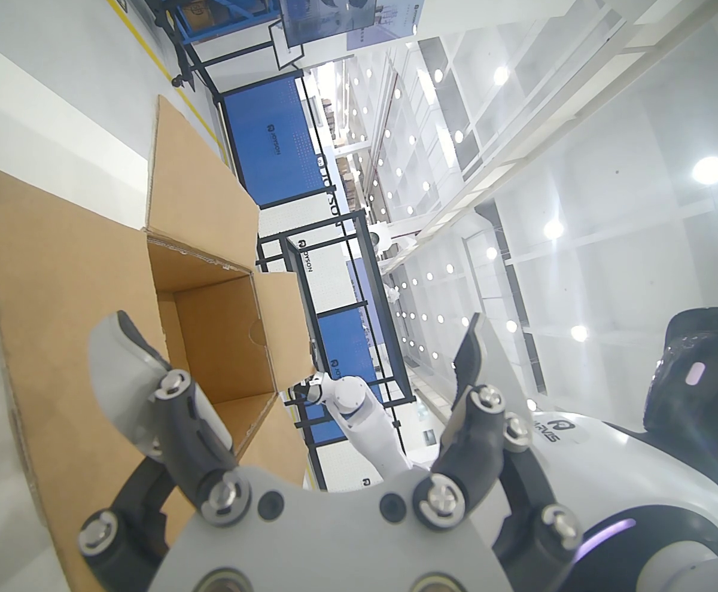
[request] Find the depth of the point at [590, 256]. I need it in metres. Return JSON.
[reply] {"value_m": 4.116}
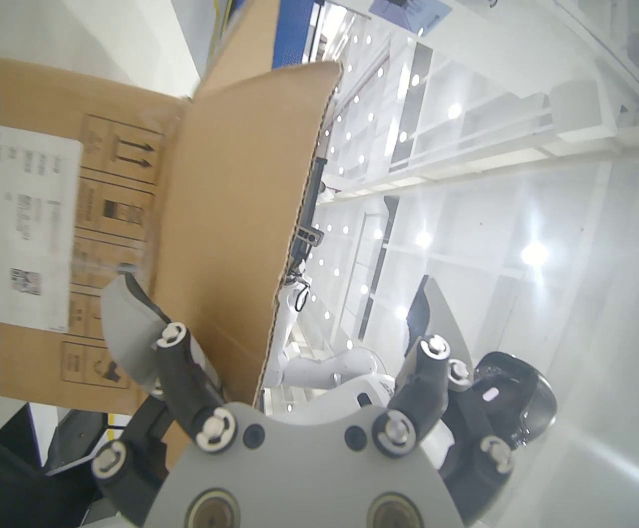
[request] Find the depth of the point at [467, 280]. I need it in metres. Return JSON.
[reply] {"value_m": 4.290}
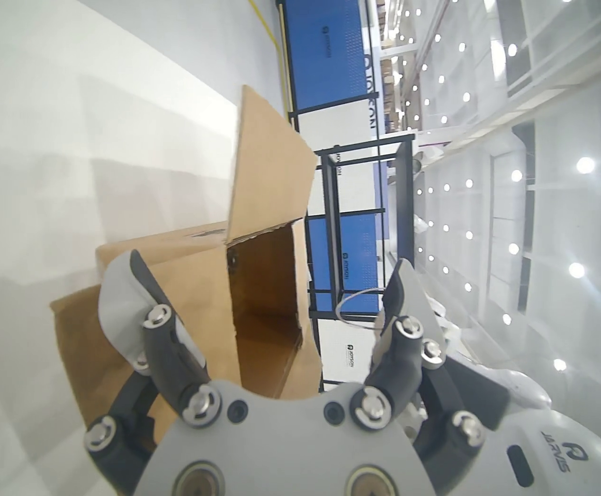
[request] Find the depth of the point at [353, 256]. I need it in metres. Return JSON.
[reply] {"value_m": 3.316}
